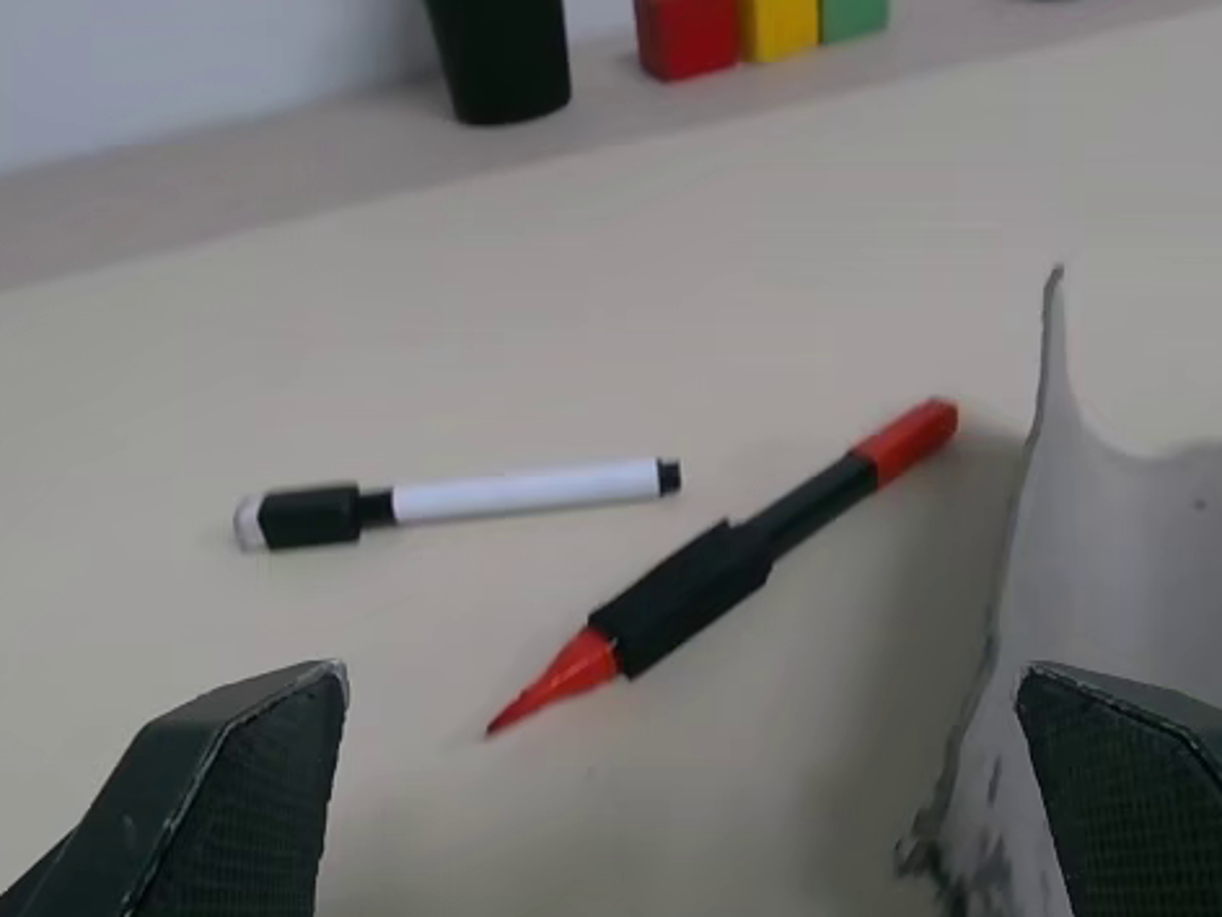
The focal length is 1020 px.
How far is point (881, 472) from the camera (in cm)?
22.7
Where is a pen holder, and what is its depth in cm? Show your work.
Pixel: (526, 76)
Edge pixels: (440, 54), (566, 42)
Size in pixels = sqrt((566 - 440)^2 + (54 - 42)^2) = 127 px
Real size ≈ 6.0 cm
Distance = focal length * real size / size in pixels = 1020 * 6.0 / 127 = 48.2 cm
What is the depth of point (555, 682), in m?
0.19
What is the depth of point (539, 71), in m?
0.48
